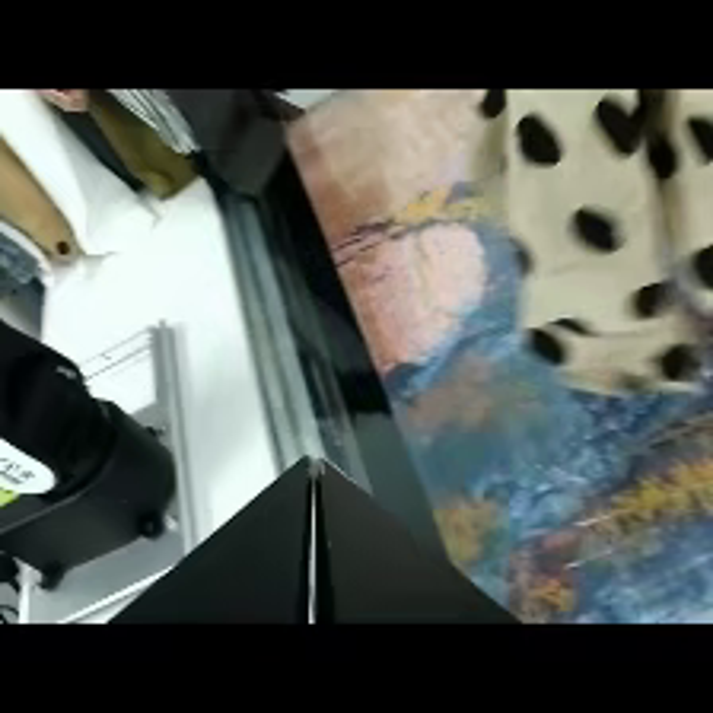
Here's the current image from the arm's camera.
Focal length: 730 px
please estimate depth for the surface at (x=141, y=332)
(in m)
roughly 0.837 meters
Which is closer to where the photo was taken from, the surface at (x=338, y=148) or the surface at (x=167, y=415)?
the surface at (x=167, y=415)
Distance from camera: which is greater, the surface at (x=202, y=125) or the surface at (x=501, y=418)?
the surface at (x=202, y=125)
Tell me if the surface at (x=97, y=488) is beyond 0.3 meters from the camera. (Y/N)
Y
Need depth of the surface at (x=338, y=160) from the camera. (in m)
roughly 0.862 meters
